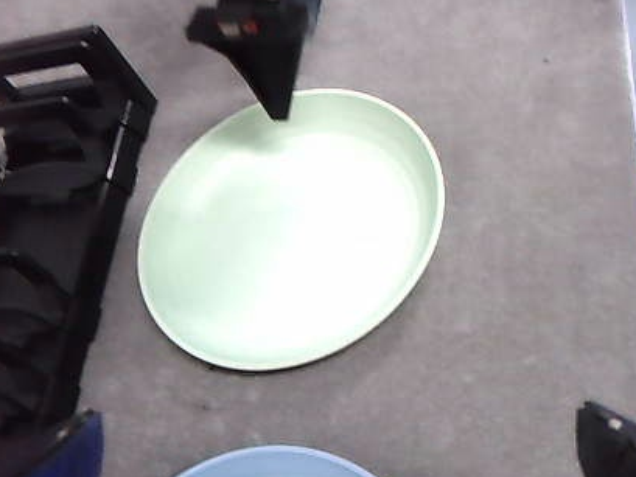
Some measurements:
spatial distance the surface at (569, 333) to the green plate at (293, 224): 18.5 centimeters
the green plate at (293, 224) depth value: 45.7 centimeters
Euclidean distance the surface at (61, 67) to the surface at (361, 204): 28.6 centimeters
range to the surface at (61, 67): 57.7 centimeters
